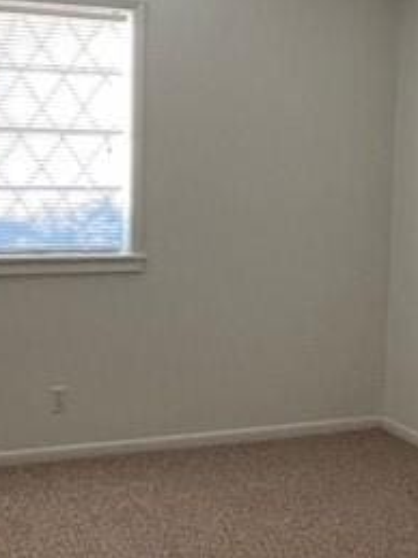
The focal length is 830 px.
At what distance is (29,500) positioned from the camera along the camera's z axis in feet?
11.4

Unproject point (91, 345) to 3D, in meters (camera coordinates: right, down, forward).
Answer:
(-0.57, 0.32, 3.99)

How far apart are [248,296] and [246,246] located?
25 cm

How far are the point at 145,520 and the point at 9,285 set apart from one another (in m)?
1.25

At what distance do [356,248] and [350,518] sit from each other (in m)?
1.58

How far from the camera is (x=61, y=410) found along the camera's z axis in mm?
3954

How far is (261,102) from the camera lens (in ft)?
13.7

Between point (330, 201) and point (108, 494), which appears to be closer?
point (108, 494)

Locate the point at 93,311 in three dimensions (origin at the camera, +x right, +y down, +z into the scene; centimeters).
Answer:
(-55, 15, 397)

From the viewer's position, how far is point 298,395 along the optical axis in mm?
4438

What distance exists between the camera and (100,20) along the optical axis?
3.89 m

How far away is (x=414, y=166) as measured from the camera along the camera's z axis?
435 centimetres

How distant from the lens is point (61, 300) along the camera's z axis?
3.91 m

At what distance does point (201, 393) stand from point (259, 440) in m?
0.42

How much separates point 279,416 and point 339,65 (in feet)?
6.10

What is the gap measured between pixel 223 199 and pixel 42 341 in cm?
113

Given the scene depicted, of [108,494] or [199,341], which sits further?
[199,341]

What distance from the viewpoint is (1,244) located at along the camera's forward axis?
12.5ft

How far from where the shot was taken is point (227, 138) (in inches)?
162

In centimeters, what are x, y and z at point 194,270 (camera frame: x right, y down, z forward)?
(-7, -4, 414)
